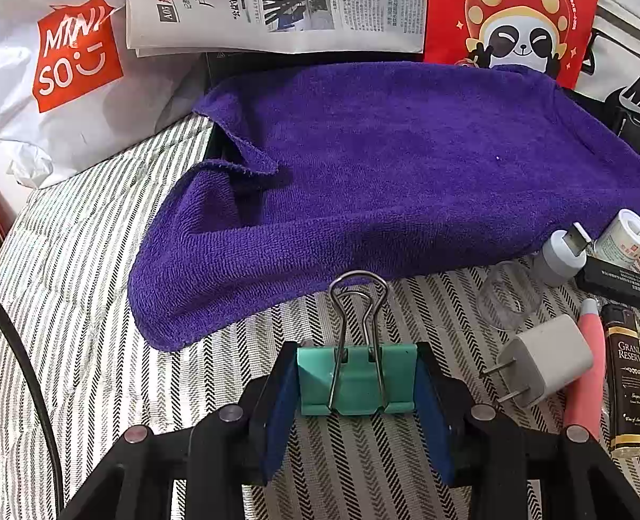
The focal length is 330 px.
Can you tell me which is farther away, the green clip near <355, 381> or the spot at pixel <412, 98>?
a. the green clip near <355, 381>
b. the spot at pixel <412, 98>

b

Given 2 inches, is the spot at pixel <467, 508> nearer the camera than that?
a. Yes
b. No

b

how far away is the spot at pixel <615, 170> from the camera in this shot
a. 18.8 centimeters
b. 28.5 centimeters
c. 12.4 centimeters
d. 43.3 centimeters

a

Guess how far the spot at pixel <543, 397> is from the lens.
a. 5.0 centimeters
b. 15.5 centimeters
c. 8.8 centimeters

c

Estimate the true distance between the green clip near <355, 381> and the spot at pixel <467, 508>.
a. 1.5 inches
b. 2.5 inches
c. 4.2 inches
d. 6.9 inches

b

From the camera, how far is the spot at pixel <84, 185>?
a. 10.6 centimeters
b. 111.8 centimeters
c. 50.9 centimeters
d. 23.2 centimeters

d

